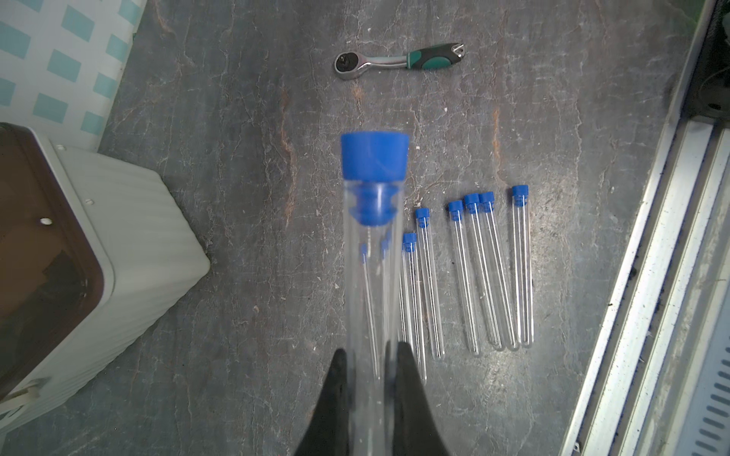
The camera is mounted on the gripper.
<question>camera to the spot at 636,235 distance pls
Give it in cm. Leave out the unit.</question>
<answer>26.3</answer>
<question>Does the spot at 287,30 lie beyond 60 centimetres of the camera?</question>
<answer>nope</answer>
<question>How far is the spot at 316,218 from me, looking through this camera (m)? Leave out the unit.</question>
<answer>0.323</answer>
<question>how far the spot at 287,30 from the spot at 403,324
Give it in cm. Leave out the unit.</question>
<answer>38.9</answer>
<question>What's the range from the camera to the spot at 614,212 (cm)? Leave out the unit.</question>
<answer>26.7</answer>
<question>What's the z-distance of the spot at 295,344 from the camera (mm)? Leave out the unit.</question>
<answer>319</answer>
